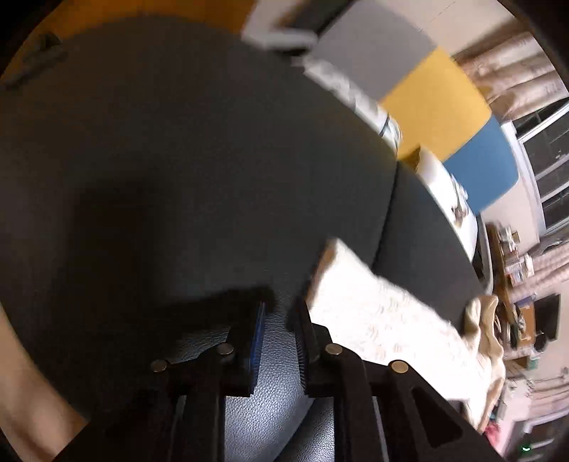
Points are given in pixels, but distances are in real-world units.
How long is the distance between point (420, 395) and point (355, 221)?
0.661 feet

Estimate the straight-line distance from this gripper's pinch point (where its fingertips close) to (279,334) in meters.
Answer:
0.04

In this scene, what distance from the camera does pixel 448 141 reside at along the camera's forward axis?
669 mm

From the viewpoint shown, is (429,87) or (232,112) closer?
(232,112)

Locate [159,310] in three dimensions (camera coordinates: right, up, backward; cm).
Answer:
(-7.7, -4.1, -12.2)

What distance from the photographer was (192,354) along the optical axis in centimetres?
12.1

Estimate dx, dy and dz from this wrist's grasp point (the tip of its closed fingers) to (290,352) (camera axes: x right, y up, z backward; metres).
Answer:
(0.008, -0.044, -0.021)

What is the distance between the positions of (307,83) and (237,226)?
1.069 feet

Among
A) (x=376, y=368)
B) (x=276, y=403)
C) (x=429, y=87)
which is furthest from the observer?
(x=429, y=87)

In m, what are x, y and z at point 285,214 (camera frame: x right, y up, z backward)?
(0.005, 0.029, -0.192)

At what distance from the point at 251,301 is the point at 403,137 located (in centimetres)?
96.6

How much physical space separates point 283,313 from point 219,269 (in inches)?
2.26

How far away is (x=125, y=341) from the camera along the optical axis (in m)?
0.10

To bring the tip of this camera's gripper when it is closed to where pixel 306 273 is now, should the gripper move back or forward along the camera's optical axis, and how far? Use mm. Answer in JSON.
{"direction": "forward", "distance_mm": 50}

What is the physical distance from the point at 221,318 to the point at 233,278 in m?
0.03

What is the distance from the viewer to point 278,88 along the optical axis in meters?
0.26

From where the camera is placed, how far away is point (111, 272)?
112 millimetres

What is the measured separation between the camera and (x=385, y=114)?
0.66 meters

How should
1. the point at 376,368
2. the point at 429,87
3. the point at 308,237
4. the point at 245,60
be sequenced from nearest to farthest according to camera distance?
the point at 376,368, the point at 308,237, the point at 245,60, the point at 429,87

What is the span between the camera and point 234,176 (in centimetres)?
18.1

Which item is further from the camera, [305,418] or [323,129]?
[323,129]

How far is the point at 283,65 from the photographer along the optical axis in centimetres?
30.5

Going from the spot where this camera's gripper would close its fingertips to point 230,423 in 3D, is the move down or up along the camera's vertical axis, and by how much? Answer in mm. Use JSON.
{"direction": "down", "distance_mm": 87}

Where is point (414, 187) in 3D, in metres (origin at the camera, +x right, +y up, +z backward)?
(0.266, 0.117, -0.359)

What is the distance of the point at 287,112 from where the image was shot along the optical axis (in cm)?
24.6

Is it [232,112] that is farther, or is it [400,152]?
[400,152]
